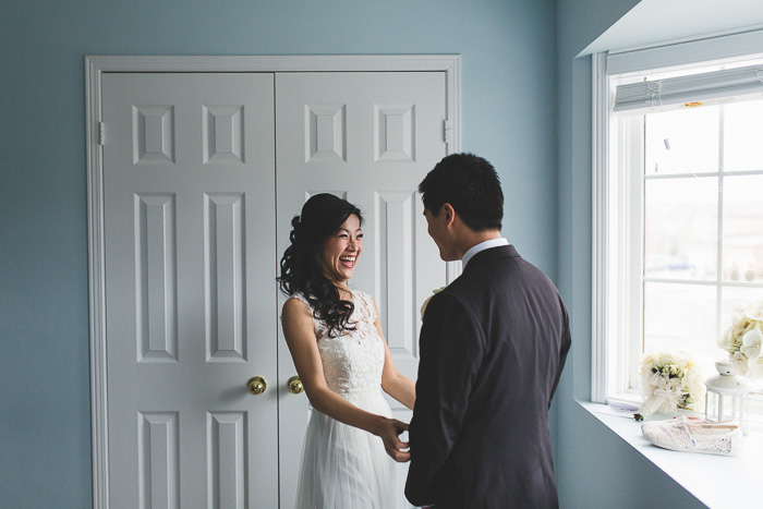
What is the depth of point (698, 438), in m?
1.563
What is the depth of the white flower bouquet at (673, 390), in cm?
175.0
